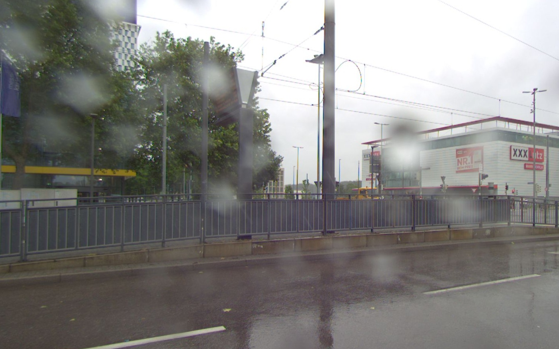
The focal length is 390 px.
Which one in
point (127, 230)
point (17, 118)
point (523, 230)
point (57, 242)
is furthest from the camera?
point (17, 118)

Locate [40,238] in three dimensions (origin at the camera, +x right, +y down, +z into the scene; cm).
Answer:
(-385, 101, 678)

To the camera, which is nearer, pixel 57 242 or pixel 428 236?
pixel 57 242

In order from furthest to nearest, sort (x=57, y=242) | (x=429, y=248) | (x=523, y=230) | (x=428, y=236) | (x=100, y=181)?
(x=100, y=181), (x=523, y=230), (x=428, y=236), (x=429, y=248), (x=57, y=242)

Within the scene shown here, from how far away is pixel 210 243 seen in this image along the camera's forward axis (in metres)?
7.88

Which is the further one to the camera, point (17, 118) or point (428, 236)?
point (17, 118)

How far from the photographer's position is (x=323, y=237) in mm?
8976

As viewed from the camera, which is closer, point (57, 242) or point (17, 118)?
point (57, 242)

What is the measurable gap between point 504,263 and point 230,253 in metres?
9.35

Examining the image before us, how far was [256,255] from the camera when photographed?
8.07 meters

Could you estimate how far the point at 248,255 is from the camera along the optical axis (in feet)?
26.3

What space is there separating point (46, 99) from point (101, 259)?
117 feet

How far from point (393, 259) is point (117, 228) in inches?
250

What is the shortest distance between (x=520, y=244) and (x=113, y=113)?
30341 millimetres

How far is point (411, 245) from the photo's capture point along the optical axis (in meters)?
9.56

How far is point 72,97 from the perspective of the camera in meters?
31.3

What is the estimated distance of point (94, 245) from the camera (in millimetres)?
7305

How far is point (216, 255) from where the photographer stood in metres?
7.85

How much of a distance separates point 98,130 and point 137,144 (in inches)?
213

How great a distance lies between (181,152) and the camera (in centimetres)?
3804

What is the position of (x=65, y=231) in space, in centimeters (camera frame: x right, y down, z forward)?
(-357, 93, 699)

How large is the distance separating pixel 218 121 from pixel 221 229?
114 inches

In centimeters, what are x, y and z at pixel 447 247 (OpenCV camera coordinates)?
(431, 180, 968)
